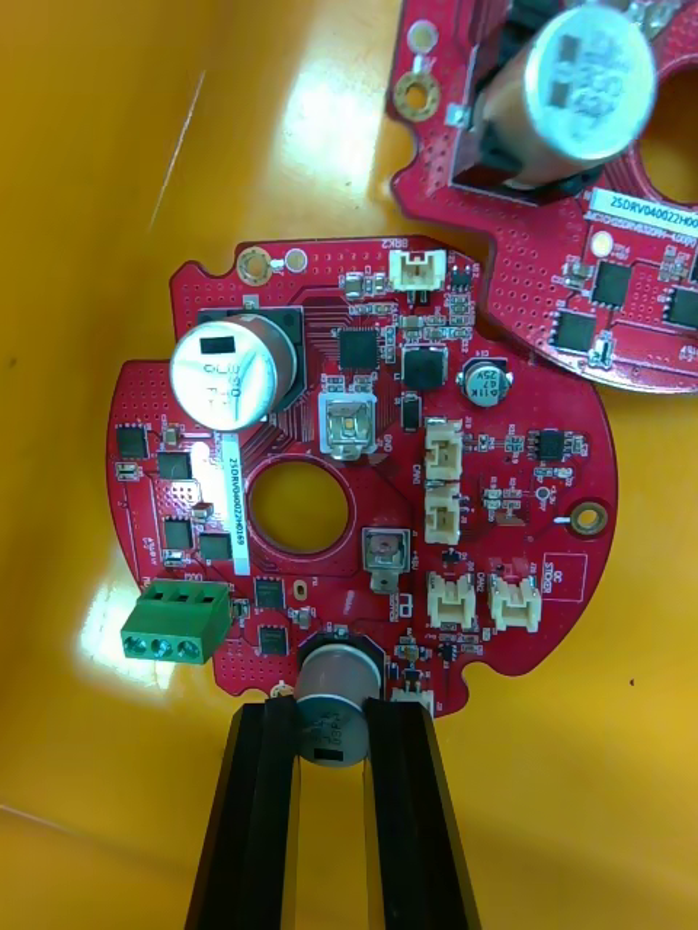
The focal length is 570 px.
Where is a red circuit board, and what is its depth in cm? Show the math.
Location: (527, 531)
Endpoints: (108, 443), (616, 494)
Span in pixels = sqrt((616 - 108)^2 + (494 - 443)^2) = 511 px
Actual span ≈ 9.4 cm
Distance from the camera = focal length * actual span / span in pixels = 570 * 9.4 / 511 = 10.5 cm
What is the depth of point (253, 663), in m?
0.117
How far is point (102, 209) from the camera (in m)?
0.095
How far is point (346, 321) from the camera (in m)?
0.096
